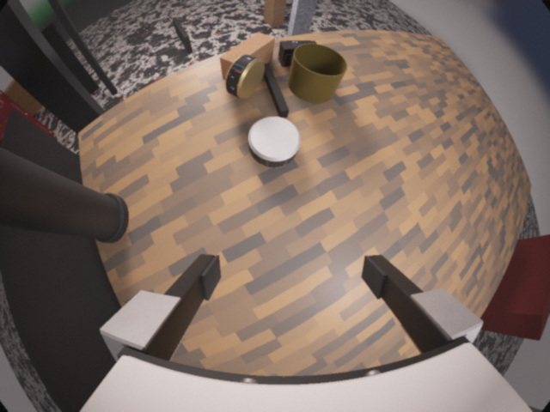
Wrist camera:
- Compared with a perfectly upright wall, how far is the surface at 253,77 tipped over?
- 0°
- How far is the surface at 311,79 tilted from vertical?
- 0°
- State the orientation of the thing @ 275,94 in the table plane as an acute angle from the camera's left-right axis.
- 74°
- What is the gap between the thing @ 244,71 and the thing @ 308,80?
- 5.2 centimetres
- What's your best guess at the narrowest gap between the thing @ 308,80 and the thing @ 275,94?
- 2.8 centimetres
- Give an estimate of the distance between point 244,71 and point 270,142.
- 13.3 centimetres
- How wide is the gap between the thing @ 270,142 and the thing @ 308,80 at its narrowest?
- 8.6 centimetres
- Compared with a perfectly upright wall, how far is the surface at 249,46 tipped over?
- 90°
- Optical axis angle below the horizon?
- 77°
